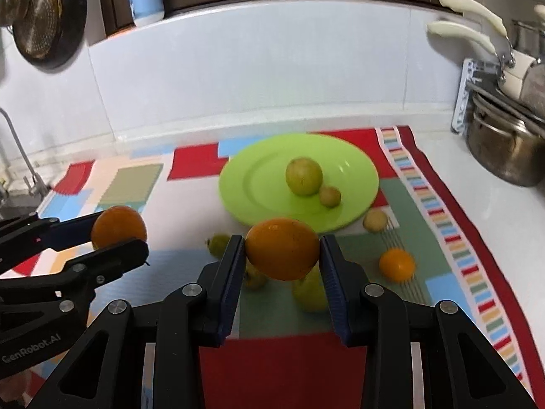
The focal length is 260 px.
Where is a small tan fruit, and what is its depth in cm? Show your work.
Position in the image: (375, 220)
Opposite edges: (366, 230), (385, 212)
Size in pixels = √((385 - 366)² + (230 - 212)²) = 26 px
Physical size ≈ 3.0 cm
Distance from the camera = focal length × physical size / size in pixels = 260 × 3.0 / 26 = 30.0 cm
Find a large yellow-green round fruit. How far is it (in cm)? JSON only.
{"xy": [304, 176], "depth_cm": 31.6}
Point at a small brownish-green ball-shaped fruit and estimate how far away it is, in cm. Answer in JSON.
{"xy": [329, 196], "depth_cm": 30.7}
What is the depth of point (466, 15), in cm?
37.8
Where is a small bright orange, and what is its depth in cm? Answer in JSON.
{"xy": [397, 264], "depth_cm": 21.9}
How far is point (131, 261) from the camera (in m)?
0.12
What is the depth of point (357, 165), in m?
0.37
